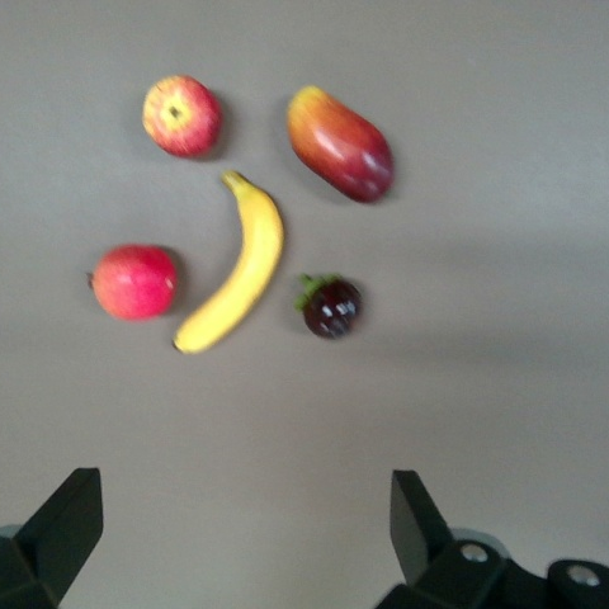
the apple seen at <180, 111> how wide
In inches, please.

2.8

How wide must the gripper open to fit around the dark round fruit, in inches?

2.2

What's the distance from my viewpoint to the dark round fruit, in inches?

18.4

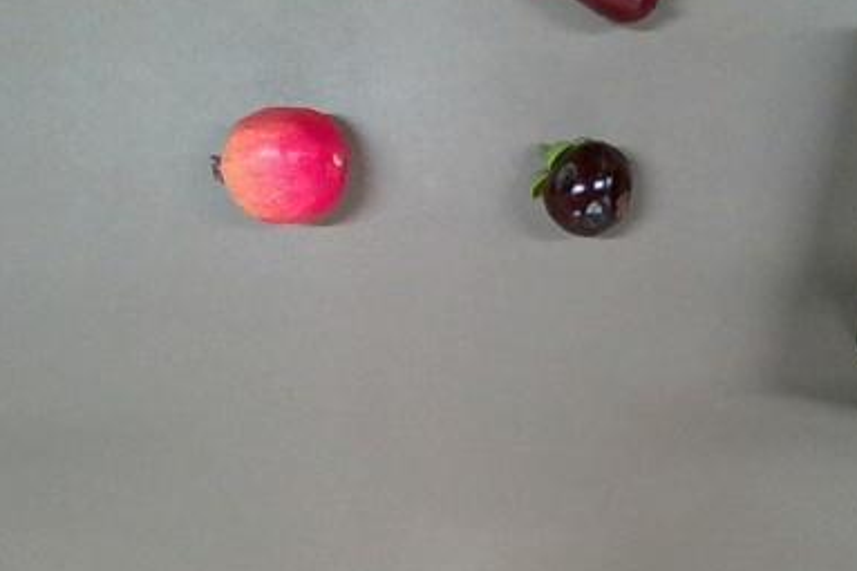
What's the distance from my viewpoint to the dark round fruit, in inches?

21.3

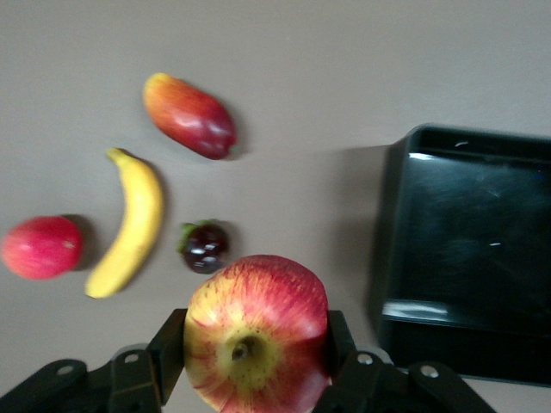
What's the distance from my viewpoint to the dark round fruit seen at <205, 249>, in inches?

14.9

